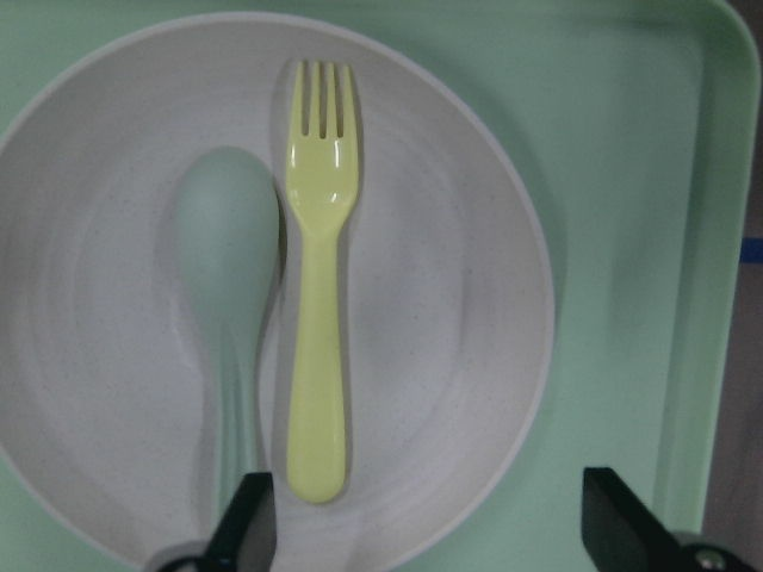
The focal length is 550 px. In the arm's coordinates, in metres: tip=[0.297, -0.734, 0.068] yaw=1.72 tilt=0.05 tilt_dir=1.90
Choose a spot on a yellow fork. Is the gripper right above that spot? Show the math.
Yellow fork: at (322, 154)
Going straight down, the gripper lands at: (408, 418)
Gap right in the picture ≈ -0.029 m
Gap up in the picture ≈ 0.101 m
Picture right, in the arm's axes = (cos(yaw), sin(yaw)) = (cos(1.72), sin(1.72)) = (-0.149, 0.989)
Picture up, in the arm's axes = (-sin(yaw), cos(yaw)) = (-0.989, -0.149)
Move = gap right · picture right + gap up · picture up = -0.029 · (-0.149, 0.989) + 0.101 · (-0.989, -0.149) = (-0.096, -0.044) m
Goal = tip + move = (0.297, -0.734) + (-0.096, -0.044) = (0.201, -0.778) m
Distance to move = √((-0.096)² + (-0.044)²) = 0.106 m
Lined up (within 0.02 m)? 0.106 ≥ 0.02, so no
